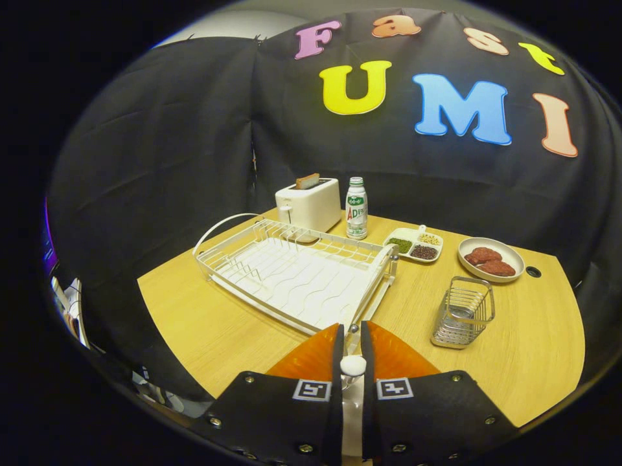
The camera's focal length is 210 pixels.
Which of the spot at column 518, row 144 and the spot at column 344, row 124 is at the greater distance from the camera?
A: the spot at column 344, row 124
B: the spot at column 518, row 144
A
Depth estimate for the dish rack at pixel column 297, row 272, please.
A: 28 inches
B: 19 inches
B
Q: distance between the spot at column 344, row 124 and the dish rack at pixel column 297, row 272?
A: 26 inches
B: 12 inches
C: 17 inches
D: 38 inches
A
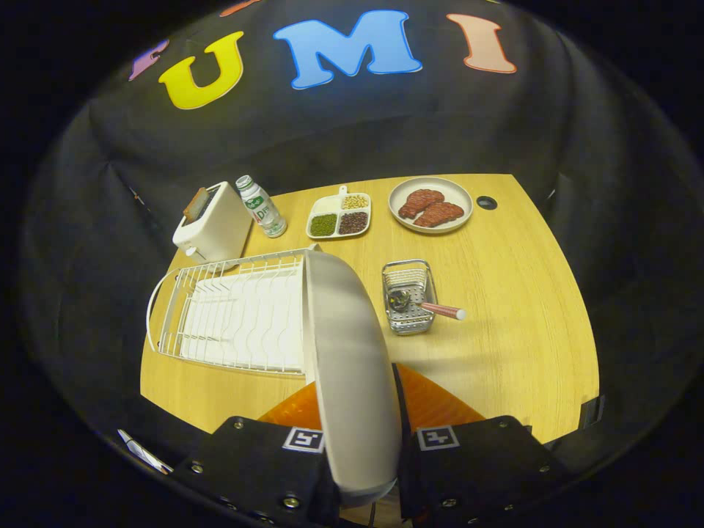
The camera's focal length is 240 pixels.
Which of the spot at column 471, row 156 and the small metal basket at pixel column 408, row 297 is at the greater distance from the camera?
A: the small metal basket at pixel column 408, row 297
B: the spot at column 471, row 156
B
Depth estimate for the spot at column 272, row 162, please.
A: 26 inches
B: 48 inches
A
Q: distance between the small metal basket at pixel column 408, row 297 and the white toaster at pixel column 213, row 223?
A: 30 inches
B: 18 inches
B
